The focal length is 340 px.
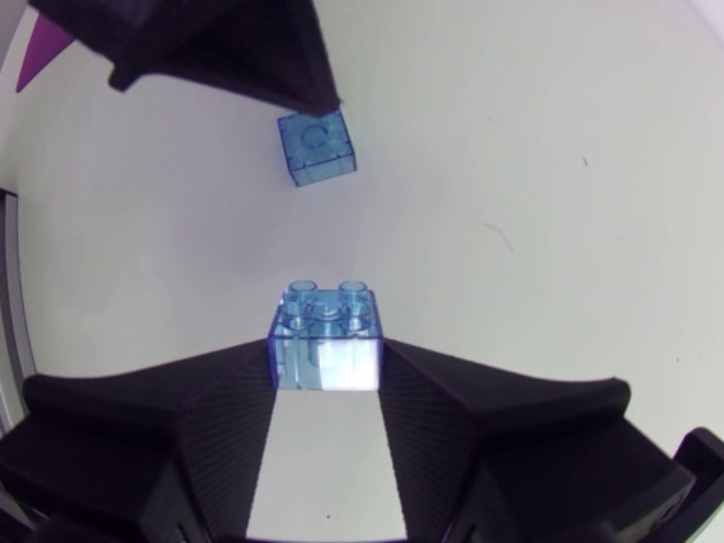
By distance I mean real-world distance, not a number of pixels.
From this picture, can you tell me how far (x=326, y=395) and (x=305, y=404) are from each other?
11 mm

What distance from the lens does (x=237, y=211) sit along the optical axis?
0.165 meters

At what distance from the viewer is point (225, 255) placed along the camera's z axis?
0.162m

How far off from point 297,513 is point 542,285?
0.171 m

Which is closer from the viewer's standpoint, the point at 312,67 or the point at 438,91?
the point at 312,67

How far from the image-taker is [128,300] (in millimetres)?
161

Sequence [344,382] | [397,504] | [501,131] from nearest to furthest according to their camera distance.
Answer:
1. [344,382]
2. [397,504]
3. [501,131]

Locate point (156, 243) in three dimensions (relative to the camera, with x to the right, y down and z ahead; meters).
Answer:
(-0.113, -0.014, 0.164)

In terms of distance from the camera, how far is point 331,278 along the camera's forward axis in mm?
160

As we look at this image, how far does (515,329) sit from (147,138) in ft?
0.778

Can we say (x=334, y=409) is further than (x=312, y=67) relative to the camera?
Yes

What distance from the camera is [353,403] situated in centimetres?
15.3

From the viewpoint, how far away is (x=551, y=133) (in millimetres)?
166

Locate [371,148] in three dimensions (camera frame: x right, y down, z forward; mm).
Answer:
(6, -62, 167)

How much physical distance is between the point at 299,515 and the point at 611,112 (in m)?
0.308

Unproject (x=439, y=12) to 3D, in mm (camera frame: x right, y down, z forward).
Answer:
(57, -171, 178)

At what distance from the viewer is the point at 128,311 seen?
160 millimetres

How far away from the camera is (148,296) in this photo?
6.33 inches

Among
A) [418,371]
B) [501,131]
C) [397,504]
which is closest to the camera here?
[418,371]

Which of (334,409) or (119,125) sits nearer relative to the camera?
(334,409)

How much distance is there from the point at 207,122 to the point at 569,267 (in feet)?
0.710

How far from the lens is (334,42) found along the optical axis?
0.578 ft

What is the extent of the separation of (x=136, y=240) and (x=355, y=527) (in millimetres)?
199
